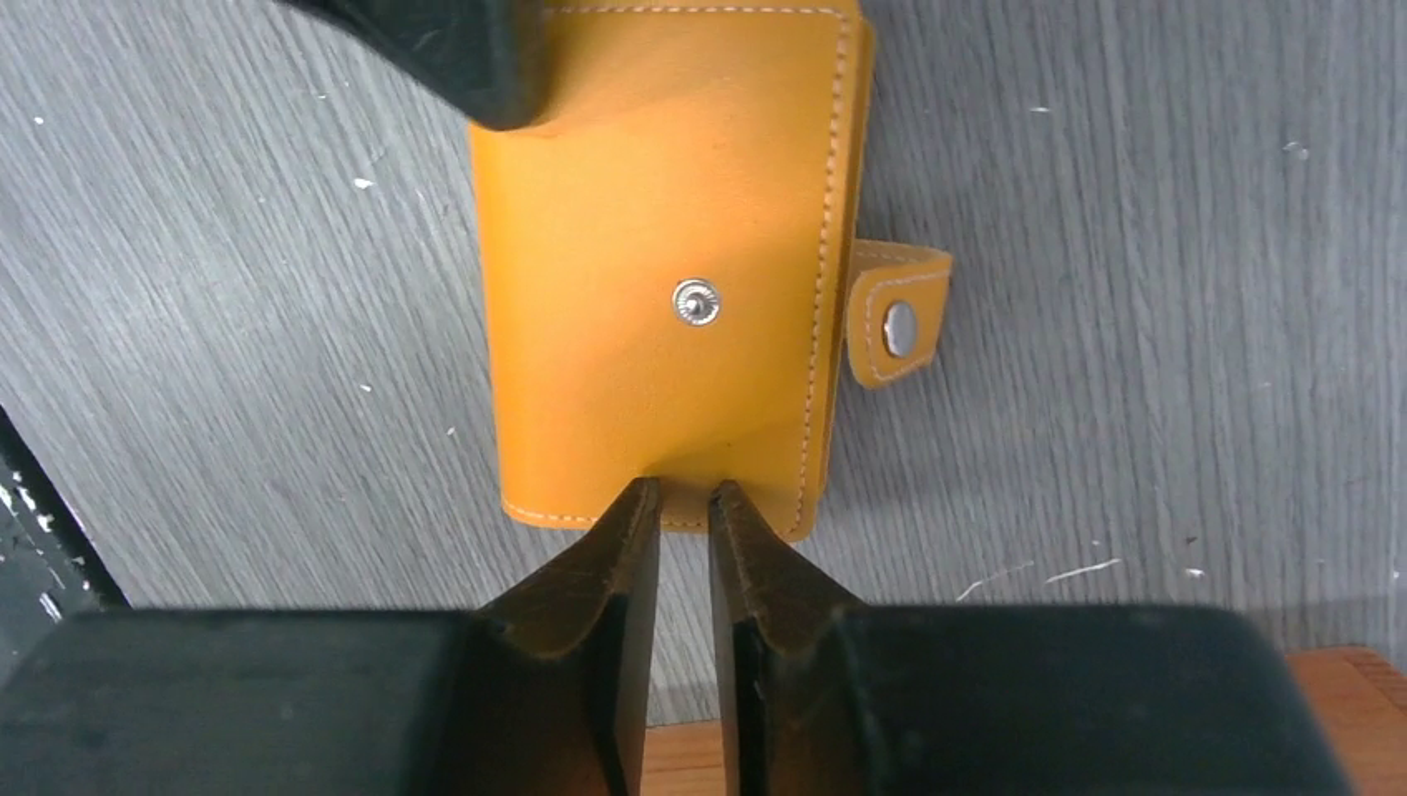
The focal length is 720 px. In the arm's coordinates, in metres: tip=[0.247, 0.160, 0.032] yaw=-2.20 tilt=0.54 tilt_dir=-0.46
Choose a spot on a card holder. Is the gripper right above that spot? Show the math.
Card holder: at (686, 281)
Going straight down, the gripper lands at: (680, 493)
Gap right in the image ≈ 0.001 m
Gap up in the image ≈ 0.044 m
Image right, in the arm's axes = (cos(yaw), sin(yaw)) = (cos(-2.20), sin(-2.20)) = (-0.589, -0.808)
Image up, in the arm's axes = (-sin(yaw), cos(yaw)) = (0.808, -0.589)
Move = gap right × image right + gap up × image up = 0.001 × (-0.589, -0.808) + 0.044 × (0.808, -0.589) = (0.035, -0.027) m
Goal = tip + move = (0.247, 0.160) + (0.035, -0.027) = (0.282, 0.133) m
Length of the move = √(0.035² + (-0.027)²) = 0.044 m
Lined up (within 0.02 m)? 0.044 ≥ 0.02, so no
